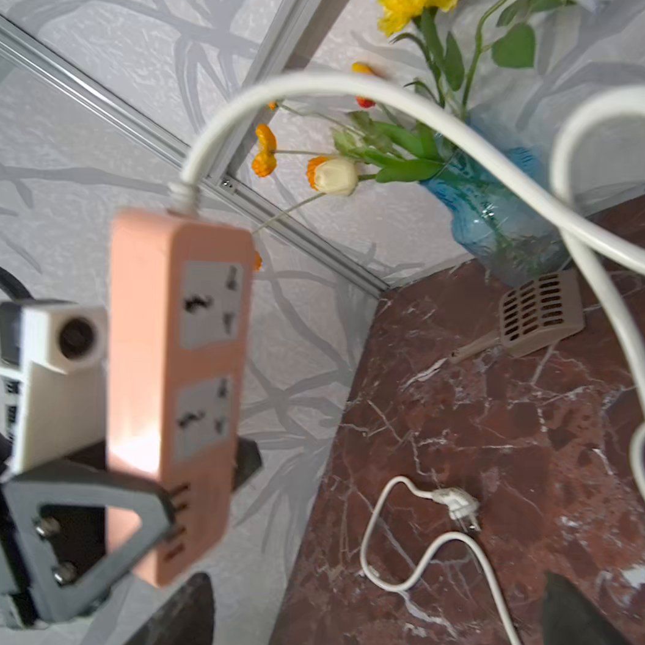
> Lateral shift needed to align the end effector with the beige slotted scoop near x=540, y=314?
Right 7.5 in.
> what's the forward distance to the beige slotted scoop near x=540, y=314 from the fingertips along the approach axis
15.3 in.
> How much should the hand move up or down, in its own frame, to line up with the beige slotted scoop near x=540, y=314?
Down 3.4 in.
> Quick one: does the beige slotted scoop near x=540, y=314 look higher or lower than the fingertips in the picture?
Higher.
